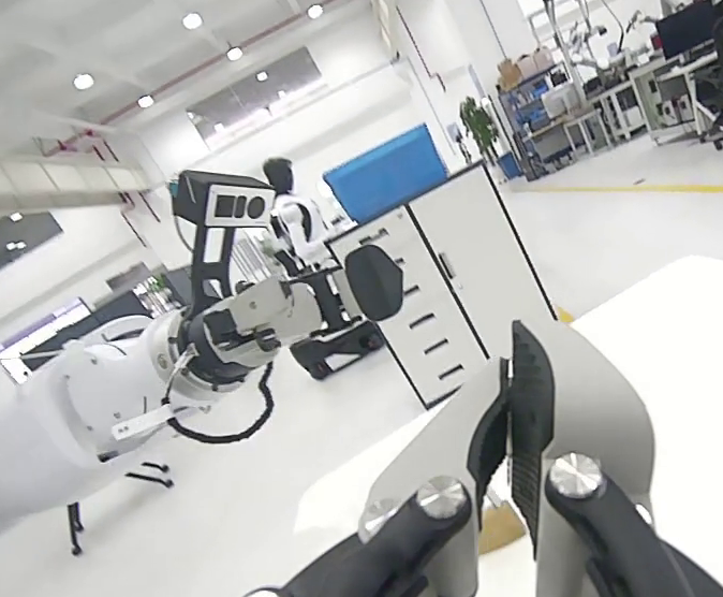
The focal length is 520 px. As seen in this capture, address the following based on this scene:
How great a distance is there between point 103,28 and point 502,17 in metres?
3.786

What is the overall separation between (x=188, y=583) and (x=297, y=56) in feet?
20.086

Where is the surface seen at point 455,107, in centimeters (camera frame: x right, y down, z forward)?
(121.3, -241.9, 657.1)

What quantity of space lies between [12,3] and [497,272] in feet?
14.671

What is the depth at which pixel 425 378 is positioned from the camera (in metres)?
2.472

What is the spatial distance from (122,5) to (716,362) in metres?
6.056

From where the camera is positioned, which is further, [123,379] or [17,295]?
[17,295]

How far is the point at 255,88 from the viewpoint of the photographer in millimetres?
6851

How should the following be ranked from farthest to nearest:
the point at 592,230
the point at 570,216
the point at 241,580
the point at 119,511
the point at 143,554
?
the point at 570,216, the point at 119,511, the point at 592,230, the point at 143,554, the point at 241,580

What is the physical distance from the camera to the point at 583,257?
11.113 ft

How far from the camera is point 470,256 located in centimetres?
233.0

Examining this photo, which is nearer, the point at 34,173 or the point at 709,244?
the point at 709,244

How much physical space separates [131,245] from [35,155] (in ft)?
4.420

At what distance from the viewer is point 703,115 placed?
4.388 meters

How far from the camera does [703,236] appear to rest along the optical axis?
8.116 feet

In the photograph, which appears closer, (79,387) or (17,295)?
(79,387)

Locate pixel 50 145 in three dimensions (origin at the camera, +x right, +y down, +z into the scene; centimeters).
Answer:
(-348.4, -173.1, 668.8)

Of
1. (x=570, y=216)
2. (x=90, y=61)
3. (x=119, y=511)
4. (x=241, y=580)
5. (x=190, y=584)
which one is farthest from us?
(x=90, y=61)

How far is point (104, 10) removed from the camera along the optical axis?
5.182 meters

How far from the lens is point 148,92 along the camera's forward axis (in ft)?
22.543

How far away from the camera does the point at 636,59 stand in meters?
5.536

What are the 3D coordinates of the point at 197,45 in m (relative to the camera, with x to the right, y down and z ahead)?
(-1.810, -2.879, 6.537)

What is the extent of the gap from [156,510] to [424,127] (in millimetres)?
3040
